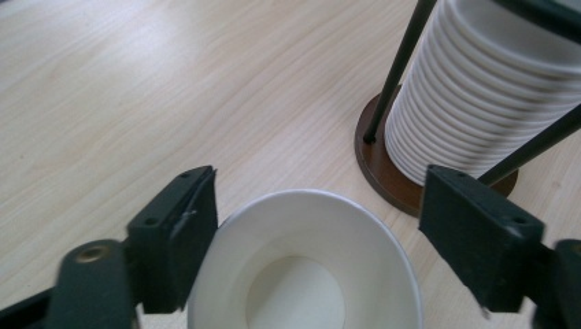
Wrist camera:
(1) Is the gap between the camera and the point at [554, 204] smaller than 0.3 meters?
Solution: yes
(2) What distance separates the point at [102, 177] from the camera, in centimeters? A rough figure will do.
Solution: ~19 centimeters
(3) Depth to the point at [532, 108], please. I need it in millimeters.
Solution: ~113 millimeters
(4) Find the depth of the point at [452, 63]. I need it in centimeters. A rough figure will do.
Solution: ~12 centimeters
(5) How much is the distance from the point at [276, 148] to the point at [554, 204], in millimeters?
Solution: ~187 millimeters
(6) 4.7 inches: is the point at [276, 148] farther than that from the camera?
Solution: yes
